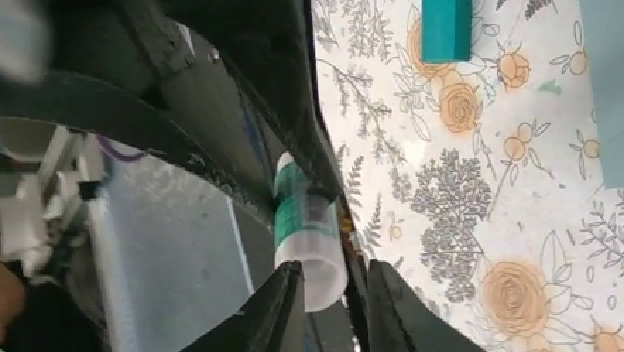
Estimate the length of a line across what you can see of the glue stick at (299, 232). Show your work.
Real span ≈ 1.8 cm
Opposite edges: (276, 237), (337, 225)
Span in pixels = √((337 - 276)² + (237 - 225)²) = 62 px
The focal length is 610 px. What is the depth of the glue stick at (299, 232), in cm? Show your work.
Depth = focal length × real span / span in pixels = 610 × 1.8 / 62 = 17.7 cm
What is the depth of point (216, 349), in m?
0.09
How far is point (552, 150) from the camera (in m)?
0.29
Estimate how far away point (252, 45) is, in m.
0.13
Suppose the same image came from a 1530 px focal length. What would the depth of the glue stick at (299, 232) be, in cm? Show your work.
Depth = focal length × real span / span in pixels = 1530 × 1.8 / 62 = 44.4 cm
